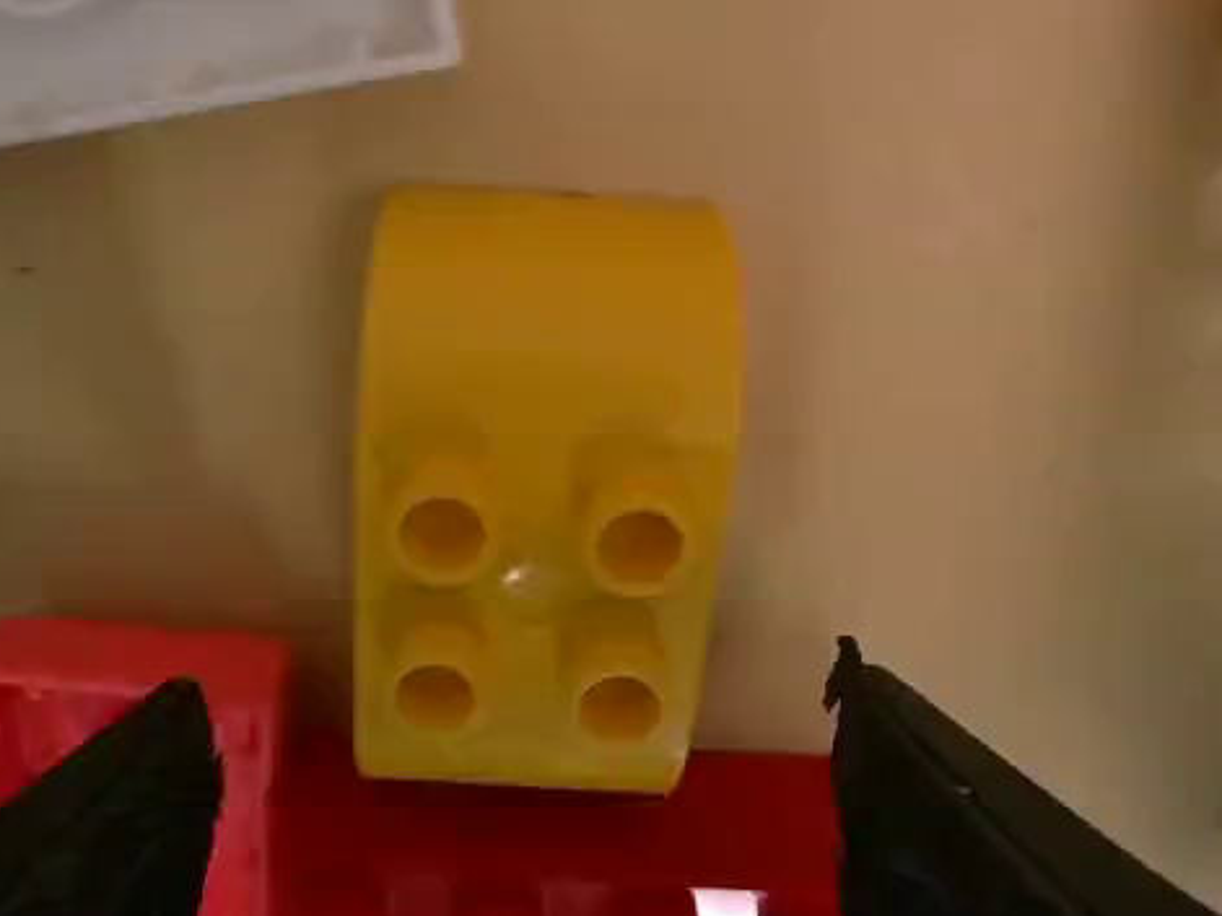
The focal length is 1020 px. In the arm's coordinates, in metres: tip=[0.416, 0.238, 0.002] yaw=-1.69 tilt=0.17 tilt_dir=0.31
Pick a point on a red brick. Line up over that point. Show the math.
Red brick: pixel (476, 847)
Going straight down, the gripper lands at: (526, 717)
Offset right in the picture ~ -0.006 m
Offset up in the picture ~ -0.020 m
Picture right, in the arm's axes = (cos(yaw), sin(yaw)) = (cos(-1.69), sin(-1.69)) = (-0.119, -0.993)
Picture up, in the arm's axes = (-sin(yaw), cos(yaw)) = (0.993, -0.119)
Move = offset right * picture right + offset up * picture up = -0.006 * (-0.119, -0.993) + (-0.020) * (0.993, -0.119) = (-0.019, 0.008) m
Target = tip + move = (0.416, 0.238) + (-0.019, 0.008) = (0.397, 0.246) m
Distance to move = sqrt((-0.019)**2 + 0.008**2) = 0.021 m
Lined up already (within 0.02 m)? 0.021 >= 0.02, so no
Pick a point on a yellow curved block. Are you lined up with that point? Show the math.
Yellow curved block: pixel (551, 338)
Going straight down, the gripper lands at: (526, 717)
Offset right in the picture ~ 0.003 m
Offset up in the picture ~ 0.038 m
Picture right, in the arm's axes = (cos(yaw), sin(yaw)) = (cos(-1.69), sin(-1.69)) = (-0.119, -0.993)
Picture up, in the arm's axes = (-sin(yaw), cos(yaw)) = (0.993, -0.119)
Move = offset right * picture right + offset up * picture up = 0.003 * (-0.119, -0.993) + 0.038 * (0.993, -0.119) = (0.037, -0.008) m
Target = tip + move = (0.416, 0.238) + (0.037, -0.008) = (0.453, 0.230) m
Distance to move = sqrt(0.037**2 + (-0.008)**2) = 0.038 m
Lined up (within 0.02 m)? 0.038 >= 0.02, so no
